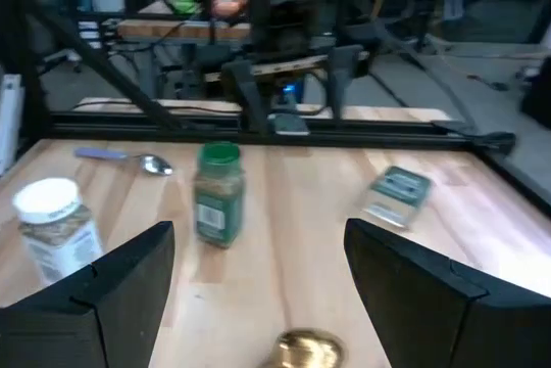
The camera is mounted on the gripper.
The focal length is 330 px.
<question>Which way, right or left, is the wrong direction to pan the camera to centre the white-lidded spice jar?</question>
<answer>right</answer>
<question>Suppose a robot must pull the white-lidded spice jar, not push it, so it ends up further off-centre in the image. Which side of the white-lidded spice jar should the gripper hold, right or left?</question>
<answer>left</answer>
